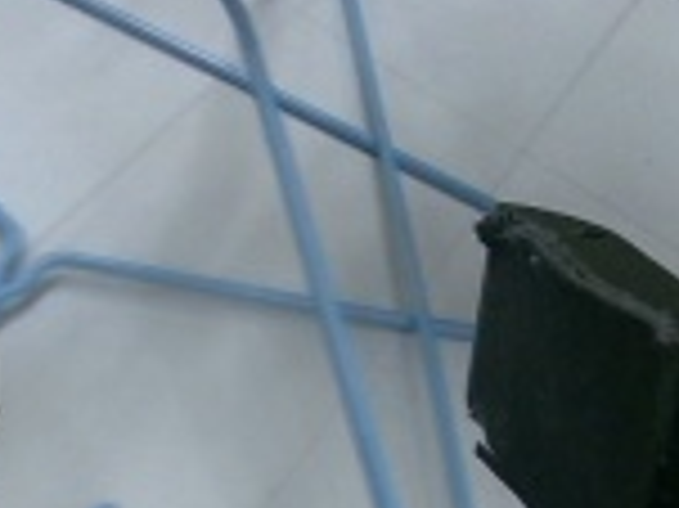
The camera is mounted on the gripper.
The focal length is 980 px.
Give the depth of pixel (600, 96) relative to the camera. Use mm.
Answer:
377 millimeters
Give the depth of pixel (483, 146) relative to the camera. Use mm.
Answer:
342 millimeters
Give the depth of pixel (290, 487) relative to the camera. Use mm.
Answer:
240 millimeters
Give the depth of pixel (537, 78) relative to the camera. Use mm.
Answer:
374 millimeters
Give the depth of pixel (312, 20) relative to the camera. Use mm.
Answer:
355 millimeters
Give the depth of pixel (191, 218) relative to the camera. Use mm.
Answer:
283 millimeters
